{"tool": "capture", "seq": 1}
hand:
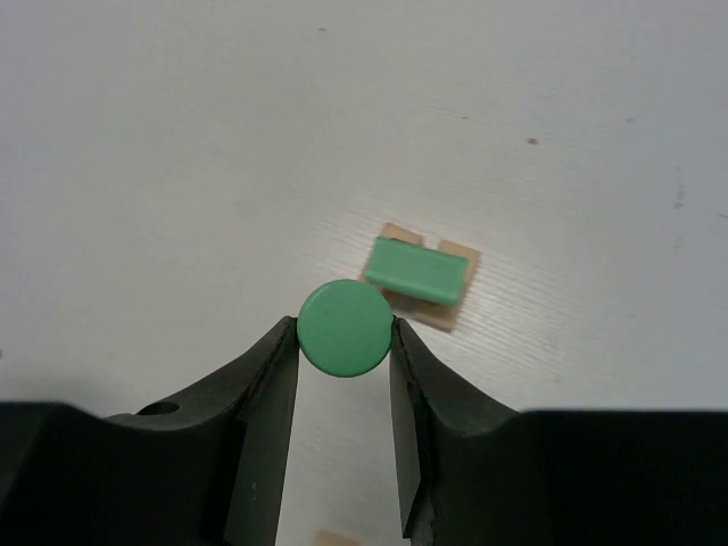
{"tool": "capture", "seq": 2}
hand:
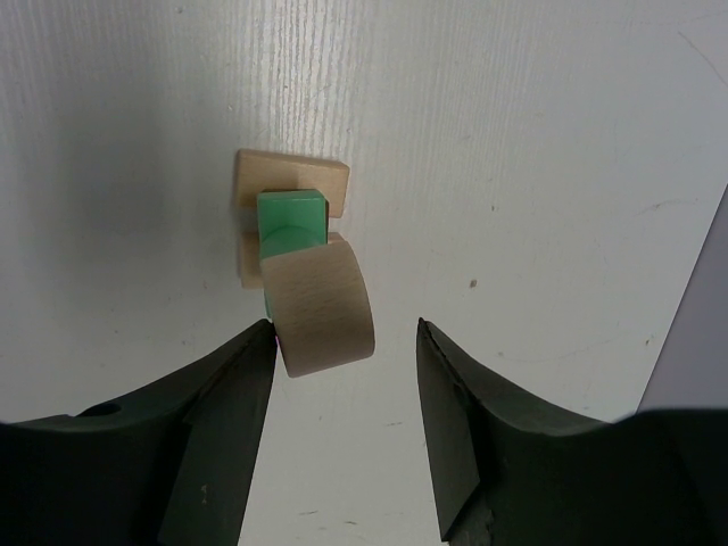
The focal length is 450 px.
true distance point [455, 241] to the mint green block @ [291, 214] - 138 mm.
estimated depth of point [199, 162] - 237 mm.
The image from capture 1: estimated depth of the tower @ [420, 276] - 274 mm.
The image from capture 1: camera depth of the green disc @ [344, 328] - 137 mm.
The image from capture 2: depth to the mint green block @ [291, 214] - 203 mm.
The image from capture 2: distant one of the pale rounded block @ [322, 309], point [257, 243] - Point [257, 243].
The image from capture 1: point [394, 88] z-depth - 370 mm.
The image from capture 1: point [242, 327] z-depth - 346 mm.
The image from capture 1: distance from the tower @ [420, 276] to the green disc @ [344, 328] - 144 mm.
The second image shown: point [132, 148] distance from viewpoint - 225 mm.
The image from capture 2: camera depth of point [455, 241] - 302 mm.
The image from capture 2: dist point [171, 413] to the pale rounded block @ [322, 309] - 67 mm.
